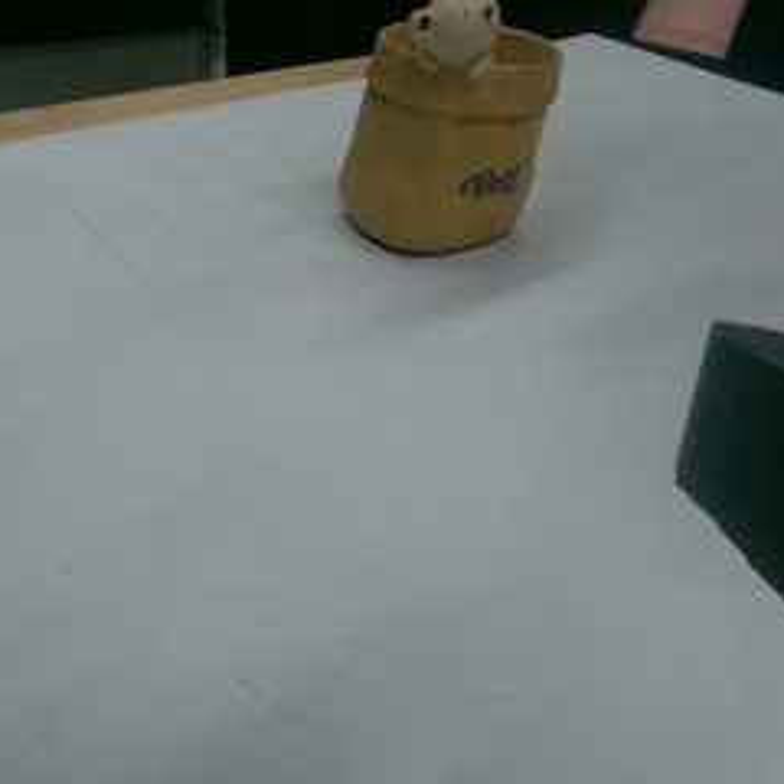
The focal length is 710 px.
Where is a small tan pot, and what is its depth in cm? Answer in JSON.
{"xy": [445, 138], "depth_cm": 27.3}
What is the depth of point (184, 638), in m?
0.162
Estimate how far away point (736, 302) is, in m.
0.294
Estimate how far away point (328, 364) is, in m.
0.244
